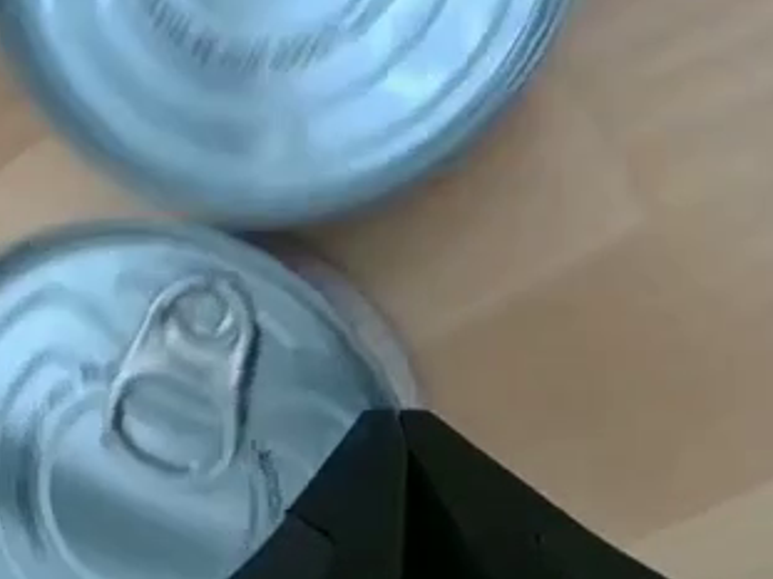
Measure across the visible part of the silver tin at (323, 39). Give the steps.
Physical size ≈ 8.1 cm
Edge pixels: (1, 39), (550, 39)
Size in the image = 550 - 1 = 549 px
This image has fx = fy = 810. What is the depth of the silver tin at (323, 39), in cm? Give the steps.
Depth = focal length * physical size / size in the image = 810 * 8.1 / 549 = 12.0 cm
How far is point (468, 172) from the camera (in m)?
0.138
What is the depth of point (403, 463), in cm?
8.5
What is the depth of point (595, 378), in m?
0.138
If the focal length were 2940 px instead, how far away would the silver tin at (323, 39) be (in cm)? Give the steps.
Depth = focal length * physical size / size in the image = 2940 * 8.1 / 549 = 43.4 cm
